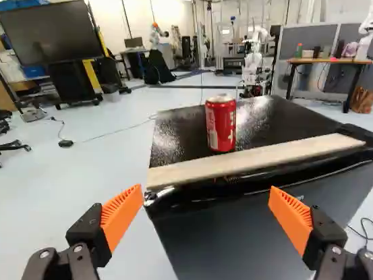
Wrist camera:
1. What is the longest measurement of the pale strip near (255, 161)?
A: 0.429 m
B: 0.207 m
A
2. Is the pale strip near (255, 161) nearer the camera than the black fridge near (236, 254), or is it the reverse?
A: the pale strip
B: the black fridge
A
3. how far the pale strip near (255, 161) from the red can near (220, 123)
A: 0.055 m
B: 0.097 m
B
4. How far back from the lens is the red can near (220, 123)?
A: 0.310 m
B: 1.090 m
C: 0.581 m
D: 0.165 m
A
